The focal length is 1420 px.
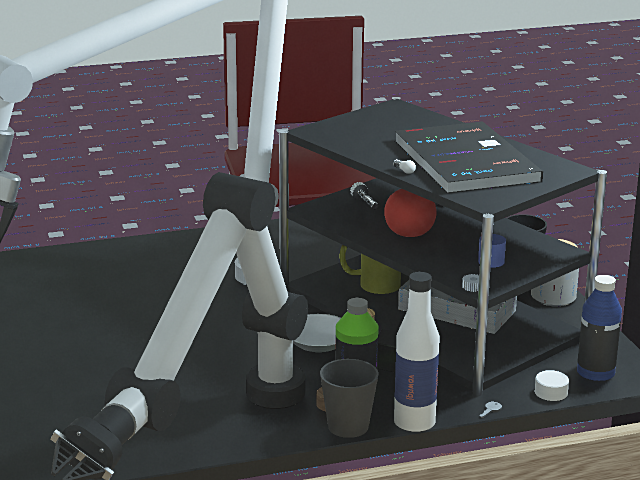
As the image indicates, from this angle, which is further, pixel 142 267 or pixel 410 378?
pixel 142 267

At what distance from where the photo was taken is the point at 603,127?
581.1 cm

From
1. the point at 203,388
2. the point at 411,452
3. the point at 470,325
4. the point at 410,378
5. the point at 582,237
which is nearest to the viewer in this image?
the point at 410,378

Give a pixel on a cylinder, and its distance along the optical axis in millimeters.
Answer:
(551, 385), 2082 millimeters

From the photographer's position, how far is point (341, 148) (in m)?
2.225

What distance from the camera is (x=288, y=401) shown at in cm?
206.2

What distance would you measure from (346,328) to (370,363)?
67 mm

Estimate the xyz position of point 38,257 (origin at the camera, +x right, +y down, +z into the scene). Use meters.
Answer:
(-0.502, 0.031, 2.526)

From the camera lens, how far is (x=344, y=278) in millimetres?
2427

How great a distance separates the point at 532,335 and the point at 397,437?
0.356 metres

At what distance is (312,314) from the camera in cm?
227.8

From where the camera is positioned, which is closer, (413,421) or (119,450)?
(119,450)

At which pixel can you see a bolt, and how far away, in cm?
[363,194], 236.2 cm

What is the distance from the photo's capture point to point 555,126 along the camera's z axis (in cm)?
581.8

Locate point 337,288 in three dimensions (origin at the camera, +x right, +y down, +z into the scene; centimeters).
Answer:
(3.0, 8.2, 239.3)

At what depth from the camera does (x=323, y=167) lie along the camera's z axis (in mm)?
4154

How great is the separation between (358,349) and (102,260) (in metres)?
0.632

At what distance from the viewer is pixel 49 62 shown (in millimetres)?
2021

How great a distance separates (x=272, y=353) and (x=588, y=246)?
288.6cm
